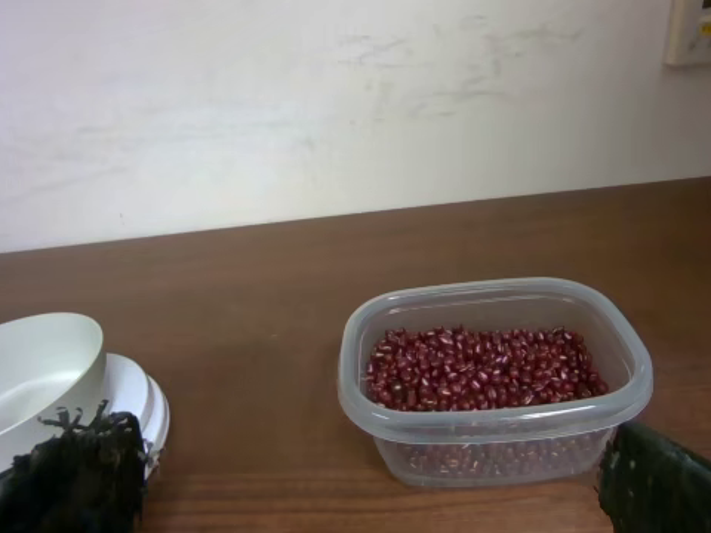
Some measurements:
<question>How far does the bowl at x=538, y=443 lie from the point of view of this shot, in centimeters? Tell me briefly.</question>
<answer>23.9cm or so.</answer>
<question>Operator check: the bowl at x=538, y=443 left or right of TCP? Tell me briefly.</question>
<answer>Right, as far as I can tell.</answer>
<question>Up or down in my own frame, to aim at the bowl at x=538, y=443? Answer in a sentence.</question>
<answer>Move the hand down.</answer>
